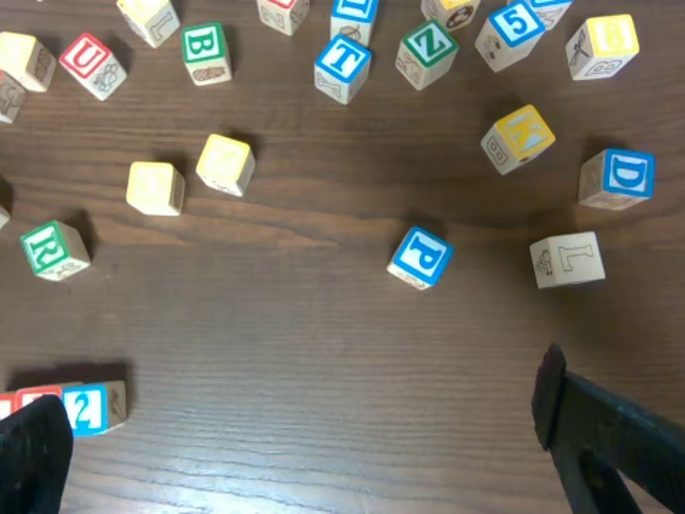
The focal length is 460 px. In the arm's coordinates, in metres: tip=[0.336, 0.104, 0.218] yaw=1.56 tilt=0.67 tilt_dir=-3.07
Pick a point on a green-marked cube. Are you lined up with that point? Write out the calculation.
Green-marked cube: at (428, 49)
Spot straight below the gripper: (314, 384)
Offset right in the image ≈ 0.082 m
Offset up in the image ≈ 0.228 m
Image right, in the arm's axes = (cos(yaw), sin(yaw)) = (cos(1.56), sin(1.56)) = (0.011, 1.000)
Image up, in the arm's axes = (-sin(yaw), cos(yaw)) = (-1.000, 0.011)
Move = offset right × image right + offset up × image up = 0.082 × (0.011, 1.000) + 0.228 × (-1.000, 0.011) = (-0.227, 0.085) m
Target = tip + move = (0.336, 0.104) + (-0.227, 0.085) = (0.109, 0.189) m
Length of the move = √((-0.227)² + 0.085²) = 0.242 m
Lined up (within 0.02 m)? 0.242 ≥ 0.02, so no
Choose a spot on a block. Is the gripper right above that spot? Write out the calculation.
Block: at (618, 172)
Spot straight below the gripper: (314, 384)
Offset right in the image ≈ 0.199 m
Offset up in the image ≈ 0.136 m
Image right, in the arm's axes = (cos(yaw), sin(yaw)) = (cos(1.56), sin(1.56)) = (0.011, 1.000)
Image up, in the arm's axes = (-sin(yaw), cos(yaw)) = (-1.000, 0.011)
Move = offset right × image right + offset up × image up = 0.199 × (0.011, 1.000) + 0.136 × (-1.000, 0.011) = (-0.134, 0.200) m
Target = tip + move = (0.336, 0.104) + (-0.134, 0.200) = (0.202, 0.304) m
Length of the move = √((-0.134)² + 0.200²) = 0.241 m
Lined up (within 0.02 m)? 0.241 ≥ 0.02, so no
